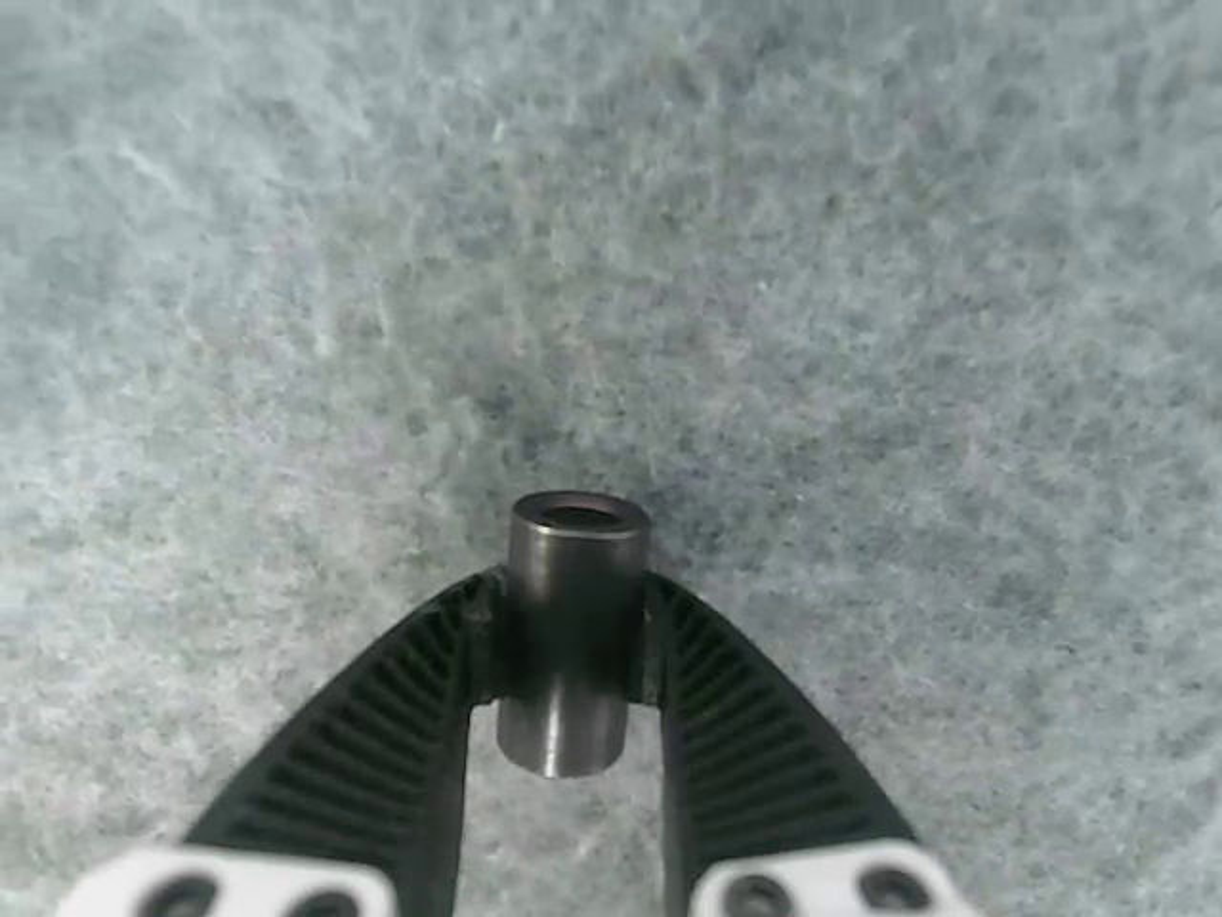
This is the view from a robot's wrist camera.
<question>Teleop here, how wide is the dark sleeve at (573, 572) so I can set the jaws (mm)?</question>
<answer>About 18 mm across.</answer>
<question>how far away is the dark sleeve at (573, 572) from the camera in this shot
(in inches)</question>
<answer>It's 4.2 in away.</answer>
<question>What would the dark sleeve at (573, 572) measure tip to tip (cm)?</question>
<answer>Maybe 3.8 cm.</answer>
